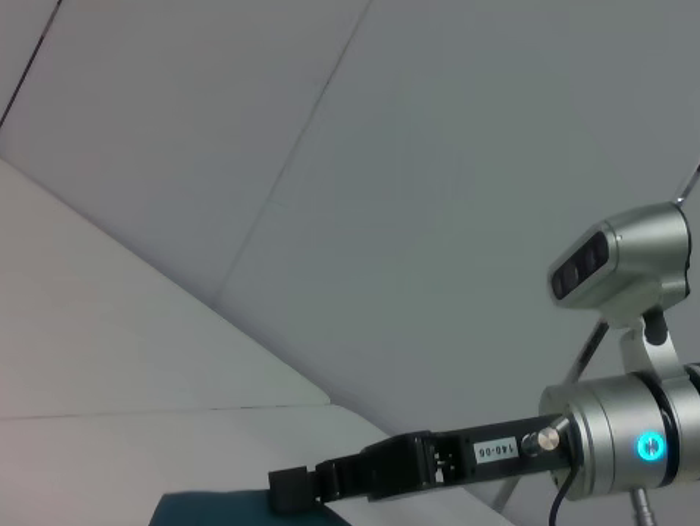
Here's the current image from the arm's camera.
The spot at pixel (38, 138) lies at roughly 114.7 cm from the camera.
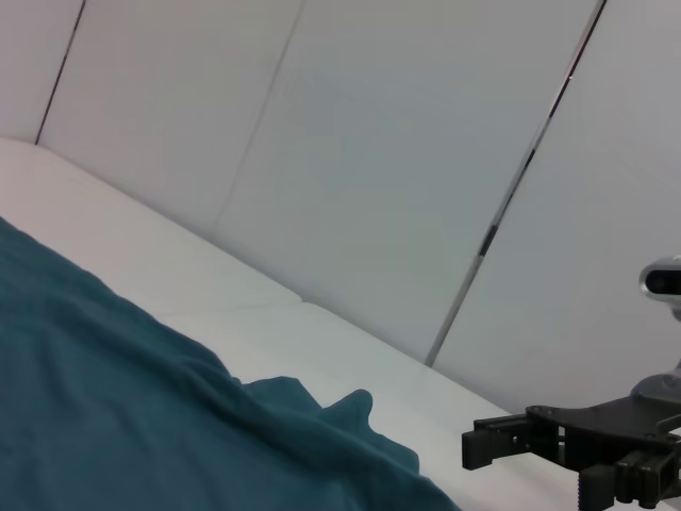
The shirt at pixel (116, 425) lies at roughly 40.4 cm from the camera.
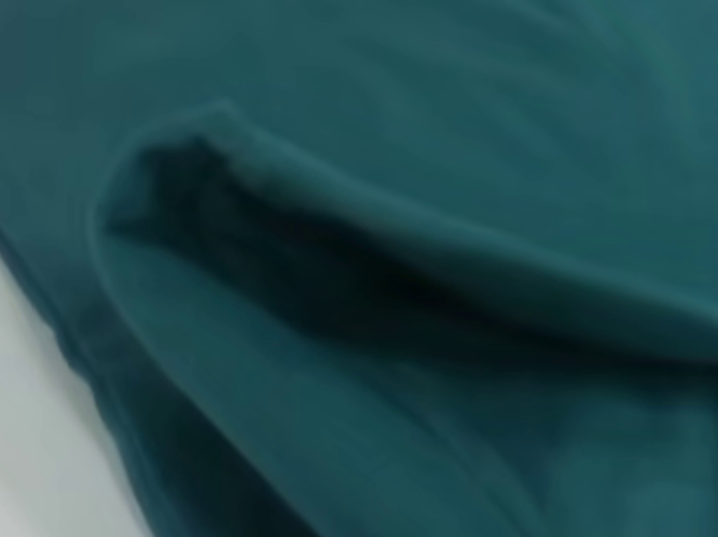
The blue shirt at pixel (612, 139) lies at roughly 37.2 cm from the camera.
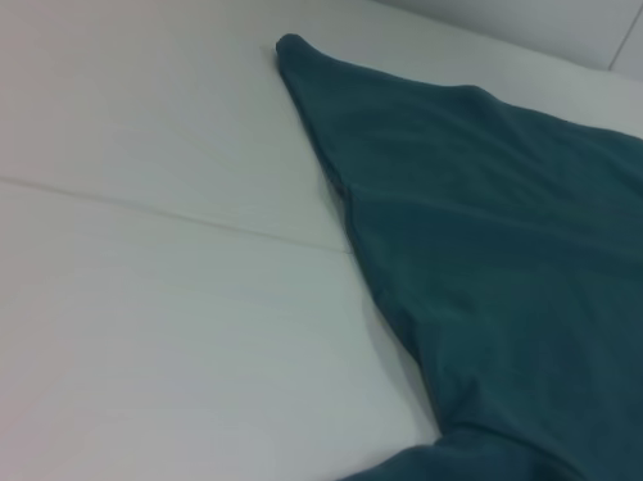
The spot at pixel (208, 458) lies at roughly 23.9 cm from the camera.
